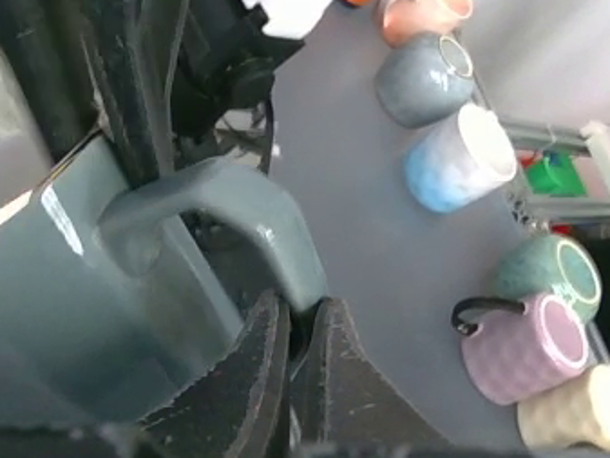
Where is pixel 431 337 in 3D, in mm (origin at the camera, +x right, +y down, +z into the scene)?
(118, 101, 655)

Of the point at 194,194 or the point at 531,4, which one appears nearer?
the point at 194,194

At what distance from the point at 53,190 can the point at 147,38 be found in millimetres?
43

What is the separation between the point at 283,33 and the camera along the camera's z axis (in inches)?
18.03

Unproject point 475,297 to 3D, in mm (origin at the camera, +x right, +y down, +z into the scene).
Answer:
(161, 65, 664)

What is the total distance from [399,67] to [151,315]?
0.654m

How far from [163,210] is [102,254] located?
0.017 meters

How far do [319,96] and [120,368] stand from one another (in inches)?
23.34

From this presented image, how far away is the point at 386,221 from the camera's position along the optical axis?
2.271 ft

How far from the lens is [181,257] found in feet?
0.521

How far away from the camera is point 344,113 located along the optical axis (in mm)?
731

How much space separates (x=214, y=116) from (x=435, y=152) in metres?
0.258

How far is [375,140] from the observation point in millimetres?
742

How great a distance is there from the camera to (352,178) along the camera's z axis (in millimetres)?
688

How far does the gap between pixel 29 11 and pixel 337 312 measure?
7.8cm

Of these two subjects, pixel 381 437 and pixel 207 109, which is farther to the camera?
pixel 207 109

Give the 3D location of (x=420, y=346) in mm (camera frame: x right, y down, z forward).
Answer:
(105, 107, 640)

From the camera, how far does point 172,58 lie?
0.172 m

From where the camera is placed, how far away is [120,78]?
139 millimetres

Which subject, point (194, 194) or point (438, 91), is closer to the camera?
point (194, 194)

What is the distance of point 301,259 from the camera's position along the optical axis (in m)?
0.136

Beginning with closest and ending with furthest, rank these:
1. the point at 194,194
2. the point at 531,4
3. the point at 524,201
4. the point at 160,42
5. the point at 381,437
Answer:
the point at 381,437 < the point at 194,194 < the point at 160,42 < the point at 524,201 < the point at 531,4

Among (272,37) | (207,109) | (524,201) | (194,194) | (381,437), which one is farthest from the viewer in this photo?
(524,201)
